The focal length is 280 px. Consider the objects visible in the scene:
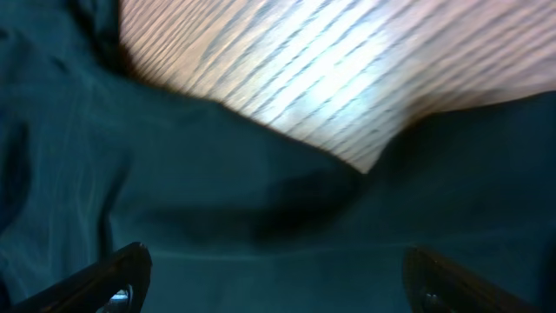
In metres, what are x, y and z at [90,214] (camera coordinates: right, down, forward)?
(-0.163, 0.052, 0.246)

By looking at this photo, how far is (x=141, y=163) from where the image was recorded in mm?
218

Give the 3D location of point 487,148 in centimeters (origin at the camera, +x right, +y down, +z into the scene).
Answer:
(10.7, -0.4, 14.1)

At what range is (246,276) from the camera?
206 mm

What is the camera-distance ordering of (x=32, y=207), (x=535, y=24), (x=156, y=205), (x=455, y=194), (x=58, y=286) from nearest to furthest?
(x=58, y=286) < (x=535, y=24) < (x=455, y=194) < (x=156, y=205) < (x=32, y=207)

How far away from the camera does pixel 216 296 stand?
0.219 metres

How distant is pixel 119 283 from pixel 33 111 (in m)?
0.253

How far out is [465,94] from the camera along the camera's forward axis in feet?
0.458

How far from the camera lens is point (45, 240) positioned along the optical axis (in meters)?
0.280

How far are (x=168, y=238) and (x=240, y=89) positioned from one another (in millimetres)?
131

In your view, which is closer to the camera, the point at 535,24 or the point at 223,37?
the point at 535,24

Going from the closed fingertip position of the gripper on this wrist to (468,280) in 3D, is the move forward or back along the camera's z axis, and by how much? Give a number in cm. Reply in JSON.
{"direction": "back", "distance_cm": 2.9}

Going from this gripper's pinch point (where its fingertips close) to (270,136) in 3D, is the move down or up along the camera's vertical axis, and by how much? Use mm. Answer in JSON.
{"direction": "up", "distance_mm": 46}

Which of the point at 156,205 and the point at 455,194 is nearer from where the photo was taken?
the point at 455,194

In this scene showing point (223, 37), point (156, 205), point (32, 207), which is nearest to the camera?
point (223, 37)

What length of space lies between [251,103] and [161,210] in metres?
0.114

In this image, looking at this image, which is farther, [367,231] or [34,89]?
[34,89]

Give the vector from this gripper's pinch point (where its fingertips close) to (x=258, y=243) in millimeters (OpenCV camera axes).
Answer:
(-12, 27, 101)

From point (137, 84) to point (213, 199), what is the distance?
9.8 cm

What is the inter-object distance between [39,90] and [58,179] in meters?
0.079

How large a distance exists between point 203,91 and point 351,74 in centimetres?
9.5

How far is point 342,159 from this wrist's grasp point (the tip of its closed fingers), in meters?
0.089

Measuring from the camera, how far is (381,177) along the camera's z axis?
16.1 cm

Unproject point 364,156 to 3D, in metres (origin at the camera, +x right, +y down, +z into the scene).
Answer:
(0.051, 0.001, 0.163)

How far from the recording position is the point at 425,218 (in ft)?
0.524

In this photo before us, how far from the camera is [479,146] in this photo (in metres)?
0.142

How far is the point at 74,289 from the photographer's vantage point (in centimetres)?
6.2
